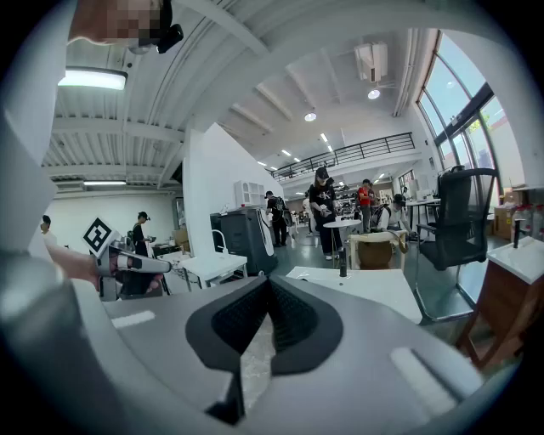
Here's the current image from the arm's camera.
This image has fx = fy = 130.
Q1. Can you tell me which is farther away, the point at [224, 141] or the point at [312, 97]?
A1. Ranking the point at [224, 141] and the point at [312, 97] by depth, the farther comes out as the point at [312, 97].

Q2. quick check: the point at [316, 135] or the point at [355, 262] closer to cam?
A2. Of the point at [316, 135] and the point at [355, 262], the shallower in depth is the point at [355, 262].

Q3. Quick one: depth of the point at [309, 250] (centimetres)?
A3. The point at [309, 250] appears at a camera distance of 268 cm.

Q4. Which sits further from the lens, the point at [320, 128] or the point at [187, 206]?
A4. Of the point at [187, 206] and the point at [320, 128], the camera is farther from the point at [320, 128].

Q5. Estimate how far the point at [312, 97] lies from the point at [320, 128] in the physical scene. In centimetres, please.
A5. The point at [320, 128] and the point at [312, 97] are 173 cm apart.

